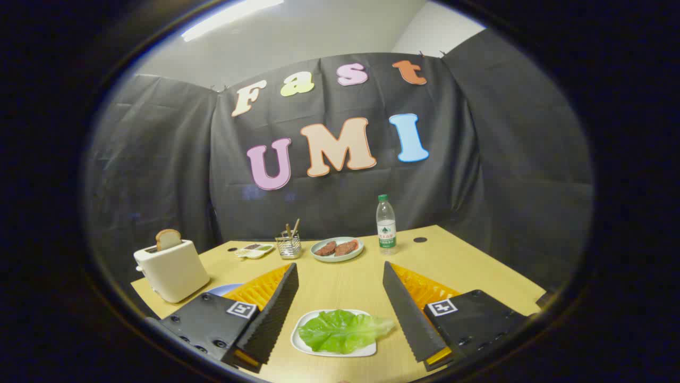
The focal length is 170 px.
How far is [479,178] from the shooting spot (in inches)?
30.37

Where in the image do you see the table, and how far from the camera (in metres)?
[345,282], 0.433 metres

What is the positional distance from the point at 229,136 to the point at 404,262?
1.329 meters

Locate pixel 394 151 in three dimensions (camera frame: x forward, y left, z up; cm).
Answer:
(87.7, -27.0, 28.9)

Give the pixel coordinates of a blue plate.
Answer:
(226,289)

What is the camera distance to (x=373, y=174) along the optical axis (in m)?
0.902

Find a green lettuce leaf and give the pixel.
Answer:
(344, 330)

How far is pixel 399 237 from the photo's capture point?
0.712m

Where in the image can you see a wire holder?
(288, 244)

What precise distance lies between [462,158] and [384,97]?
610 millimetres

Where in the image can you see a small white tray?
(305,348)

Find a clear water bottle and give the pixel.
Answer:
(387, 224)

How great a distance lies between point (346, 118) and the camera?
0.896 meters

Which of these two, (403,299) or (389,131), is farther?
(389,131)

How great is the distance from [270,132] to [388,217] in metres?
0.906

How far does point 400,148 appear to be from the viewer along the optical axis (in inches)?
34.15

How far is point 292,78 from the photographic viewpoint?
0.919 meters

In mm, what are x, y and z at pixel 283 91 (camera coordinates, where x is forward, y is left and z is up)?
(930, 413, 840)

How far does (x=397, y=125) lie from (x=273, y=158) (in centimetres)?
75.1

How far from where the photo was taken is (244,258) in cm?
62.6

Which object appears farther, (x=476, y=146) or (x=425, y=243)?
(x=476, y=146)

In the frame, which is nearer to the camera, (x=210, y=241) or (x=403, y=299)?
(x=403, y=299)

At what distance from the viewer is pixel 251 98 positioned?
3.145 feet
